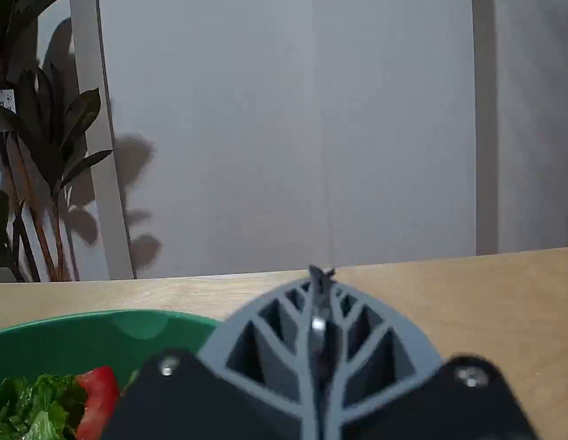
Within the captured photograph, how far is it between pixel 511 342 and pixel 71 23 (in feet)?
4.916

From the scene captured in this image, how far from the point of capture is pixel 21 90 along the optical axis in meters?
1.263

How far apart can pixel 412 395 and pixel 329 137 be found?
52.29 inches

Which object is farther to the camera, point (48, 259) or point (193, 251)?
point (193, 251)

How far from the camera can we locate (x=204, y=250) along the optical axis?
1699 millimetres

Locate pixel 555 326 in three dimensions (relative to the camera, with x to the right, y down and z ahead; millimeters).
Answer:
(213, 89, 319)

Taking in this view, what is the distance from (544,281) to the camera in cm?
39.0

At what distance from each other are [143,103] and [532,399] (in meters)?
1.563

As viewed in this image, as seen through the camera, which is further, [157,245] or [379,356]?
[157,245]

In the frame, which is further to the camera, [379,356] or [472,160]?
[472,160]

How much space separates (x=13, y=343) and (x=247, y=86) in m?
1.385

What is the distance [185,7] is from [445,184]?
1102 mm

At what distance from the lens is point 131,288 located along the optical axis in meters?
0.480

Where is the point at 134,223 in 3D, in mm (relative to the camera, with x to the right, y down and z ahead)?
(-581, 22, 1690)

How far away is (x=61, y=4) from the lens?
50.54 inches

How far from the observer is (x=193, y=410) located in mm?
75

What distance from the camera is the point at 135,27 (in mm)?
1478

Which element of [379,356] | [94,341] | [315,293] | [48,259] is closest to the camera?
[379,356]

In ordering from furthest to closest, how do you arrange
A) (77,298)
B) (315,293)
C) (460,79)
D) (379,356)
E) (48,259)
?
(48,259) > (460,79) > (77,298) > (315,293) > (379,356)

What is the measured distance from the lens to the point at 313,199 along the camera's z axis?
1.611 m

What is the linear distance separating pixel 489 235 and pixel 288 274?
4.472 ft

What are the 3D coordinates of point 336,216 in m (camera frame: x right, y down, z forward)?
(0.175, -0.003, 1.440)

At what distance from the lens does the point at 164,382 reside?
0.081m
